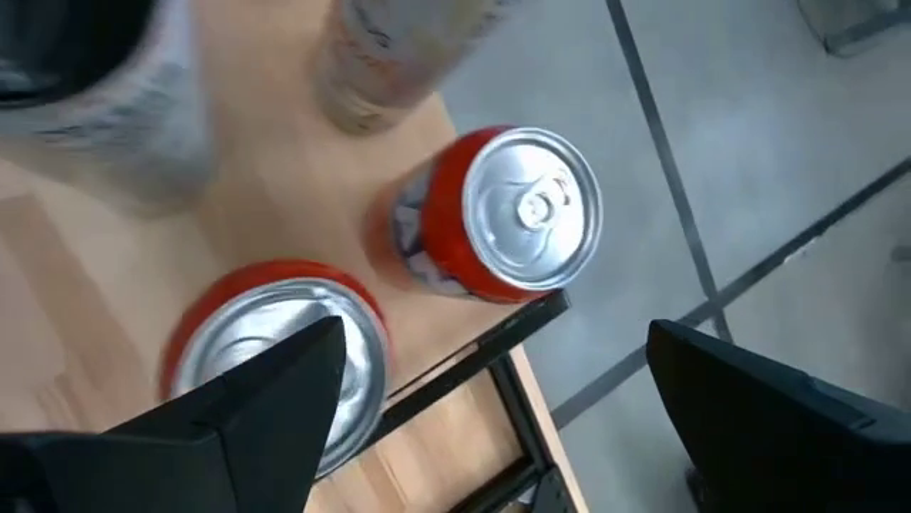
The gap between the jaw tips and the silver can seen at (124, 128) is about 4 inches.
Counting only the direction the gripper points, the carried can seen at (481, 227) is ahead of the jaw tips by 2 inches.
